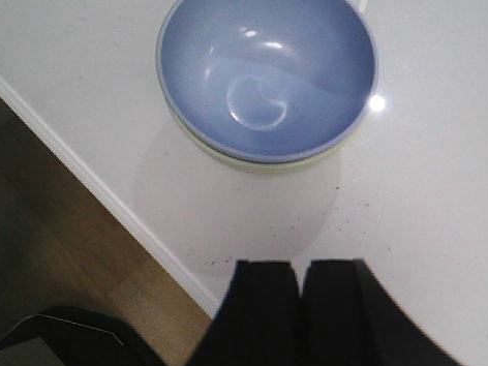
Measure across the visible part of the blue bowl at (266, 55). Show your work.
Physical size ≈ 13.4 cm
Edges: (157, 64), (375, 64)
Apparent size = 375 − 157 = 218 px
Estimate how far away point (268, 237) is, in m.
0.34
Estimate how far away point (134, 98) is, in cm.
37.7
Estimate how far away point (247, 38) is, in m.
0.36
